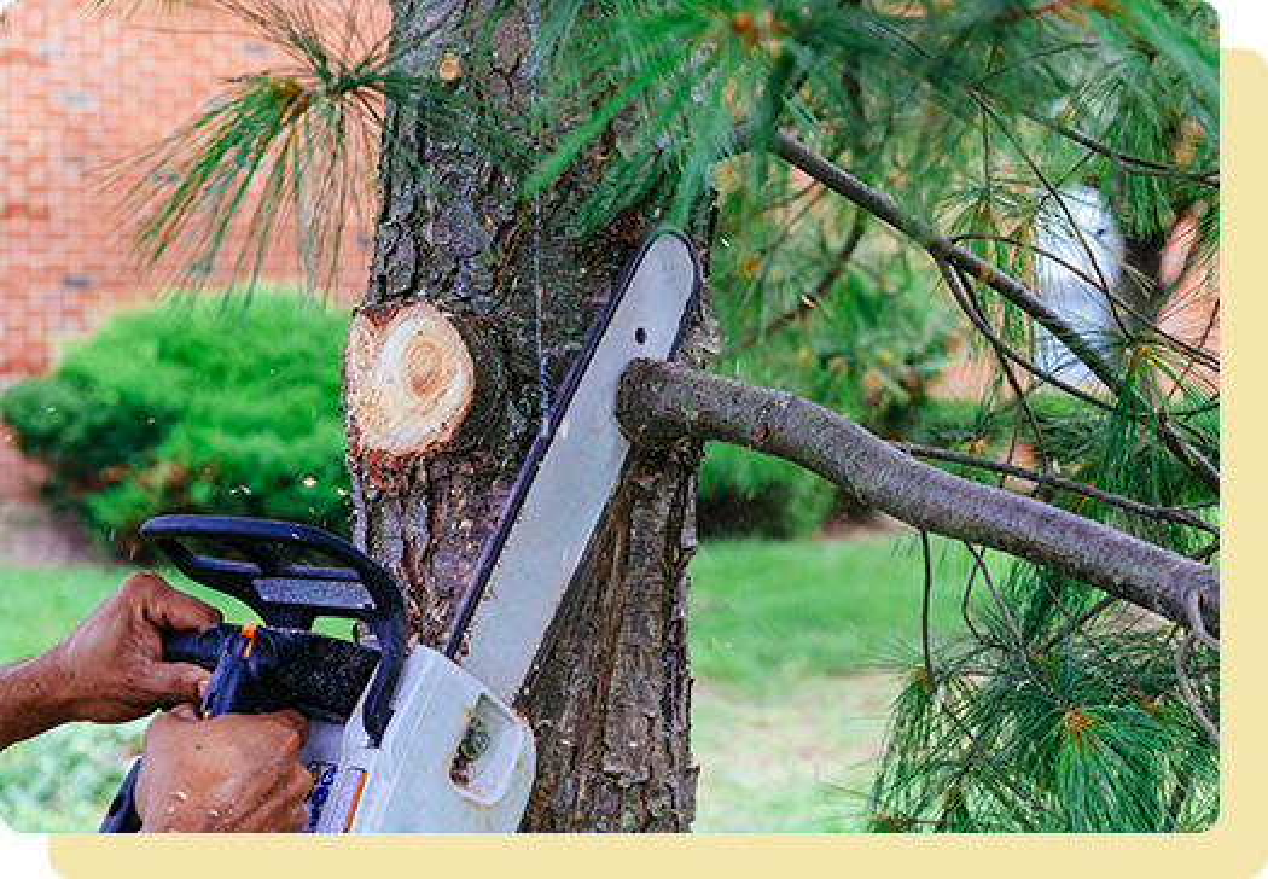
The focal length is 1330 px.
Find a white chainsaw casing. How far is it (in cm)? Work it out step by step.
Position in the image: (423, 761)
Edges: (312, 788), (532, 735)
Span in pixels = √((532 - 312)² + (788 - 735)²) = 226 px
Actual span ≈ 18.2 cm
Depth = focal length · actual span / span in pixels = 1330 · 18.2 / 226 = 107.1 cm
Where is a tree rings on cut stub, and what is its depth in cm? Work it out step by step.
Position in the image: (404, 382)
Edges: (392, 467), (416, 303)
Span in pixels = √((416 - 392)² + (467 - 303)²) = 166 px
Actual span ≈ 14.8 cm
Depth = focal length · actual span / span in pixels = 1330 · 14.8 / 166 = 118.6 cm
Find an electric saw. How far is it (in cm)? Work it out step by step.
Position in the image: (493, 641)
Edges: (136, 829), (696, 259)
Span in pixels = √((696 - 136)² + (829 - 259)²) = 799 px
Actual span ≈ 67.5 cm
Depth = focal length · actual span / span in pixels = 1330 · 67.5 / 799 = 112.4 cm
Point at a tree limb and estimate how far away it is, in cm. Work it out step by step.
Position in the image: (906, 486)
Edges: (621, 380), (1216, 602)
Span in pixels = √((1216 - 621)² + (602 - 380)²) = 635 px
Actual span ≈ 49.8 cm
Depth = focal length · actual span / span in pixels = 1330 · 49.8 / 635 = 104.3 cm
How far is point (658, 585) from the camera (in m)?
1.285
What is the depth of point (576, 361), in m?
1.194
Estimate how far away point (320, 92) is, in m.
1.024
